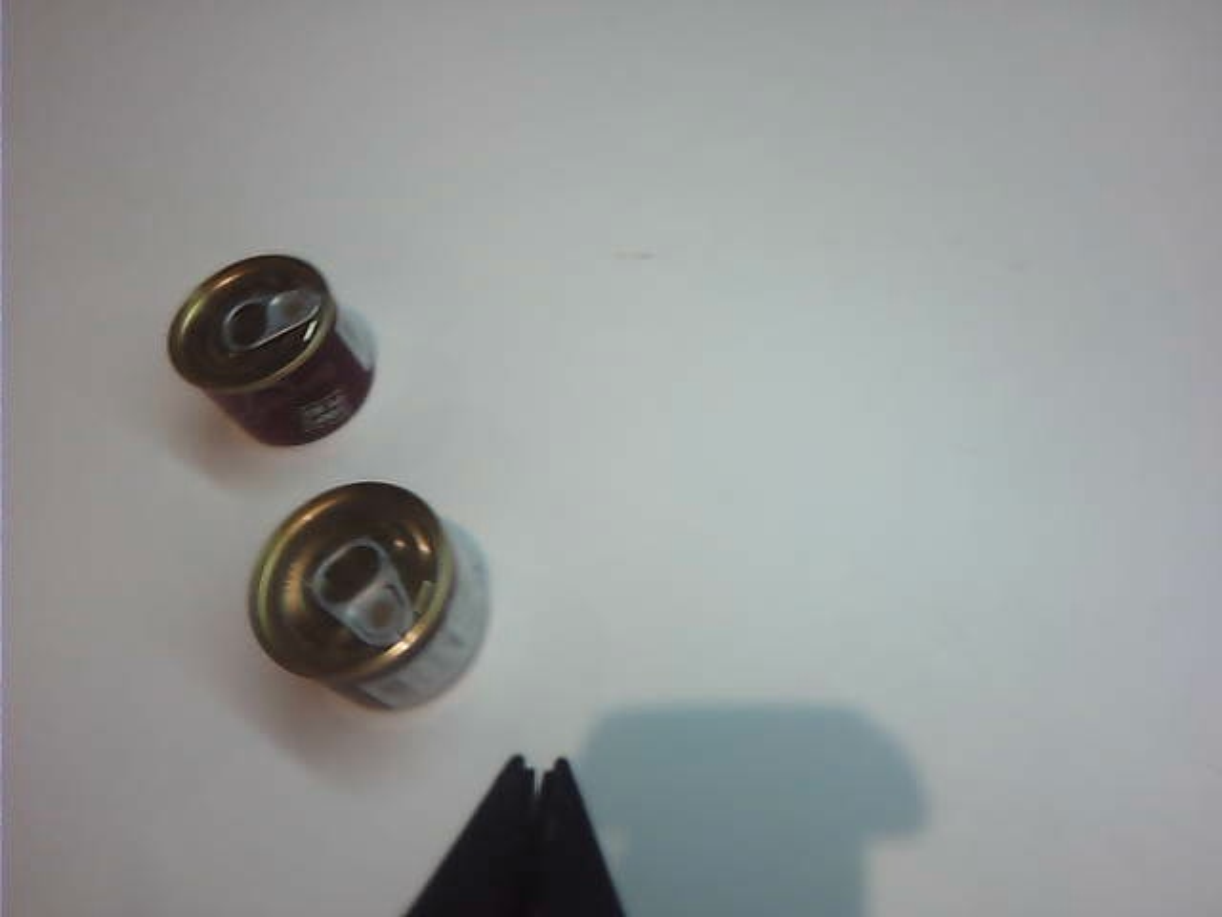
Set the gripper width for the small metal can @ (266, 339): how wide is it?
approximately 6.6 cm

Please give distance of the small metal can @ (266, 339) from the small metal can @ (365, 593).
approximately 10.0 cm

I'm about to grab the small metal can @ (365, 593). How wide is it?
approximately 6.4 cm

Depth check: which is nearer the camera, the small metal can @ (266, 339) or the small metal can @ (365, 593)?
the small metal can @ (365, 593)

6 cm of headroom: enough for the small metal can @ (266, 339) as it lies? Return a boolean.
true

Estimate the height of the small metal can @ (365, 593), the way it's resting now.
approximately 3.7 cm

